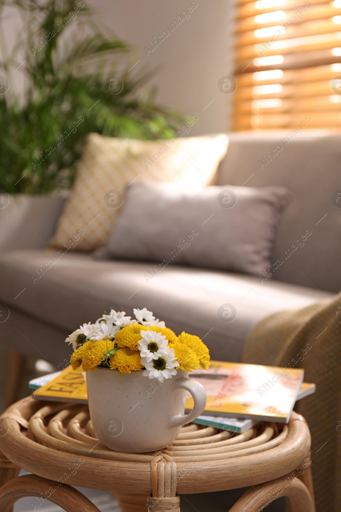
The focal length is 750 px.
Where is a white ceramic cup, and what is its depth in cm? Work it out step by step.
Position in the image: (140, 408)
Opposite edges: (89, 410), (204, 407)
Apparent span = √((204 - 89)² + (410 - 407)²) = 115 px
True span ≈ 12.4 cm
Depth = focal length × true span / apparent span = 750 × 12.4 / 115 = 80.9 cm
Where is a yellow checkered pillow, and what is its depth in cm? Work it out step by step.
Position in the image: (125, 170)
Opposite edges: (50, 242), (225, 134)
Apparent span = √((225 - 50)² + (242 - 134)²) = 206 px
True span ≈ 58.2 cm
Depth = focal length × true span / apparent span = 750 × 58.2 / 206 = 211.9 cm
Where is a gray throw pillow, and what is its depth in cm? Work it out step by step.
Position in the image: (198, 226)
Opposite edges: (112, 230), (276, 224)
Apparent span = √((276 - 112)² + (230 - 224)²) = 164 px
True span ≈ 40.2 cm
Depth = focal length × true span / apparent span = 750 × 40.2 / 164 = 183.8 cm
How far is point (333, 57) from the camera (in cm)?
230.5
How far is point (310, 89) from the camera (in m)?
2.440
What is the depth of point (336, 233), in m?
1.685
